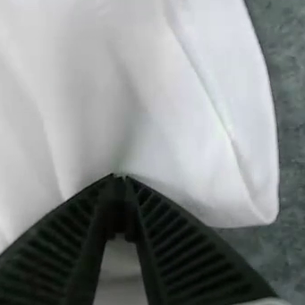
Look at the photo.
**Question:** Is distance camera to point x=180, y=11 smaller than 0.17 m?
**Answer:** Yep.

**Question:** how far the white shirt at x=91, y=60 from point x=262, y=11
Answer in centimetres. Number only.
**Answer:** 4.5

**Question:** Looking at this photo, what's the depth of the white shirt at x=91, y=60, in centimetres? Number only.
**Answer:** 10.7

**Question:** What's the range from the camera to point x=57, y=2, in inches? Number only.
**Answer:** 3.9

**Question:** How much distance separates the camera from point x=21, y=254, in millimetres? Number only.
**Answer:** 95

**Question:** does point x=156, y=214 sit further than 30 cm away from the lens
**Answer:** Nope.

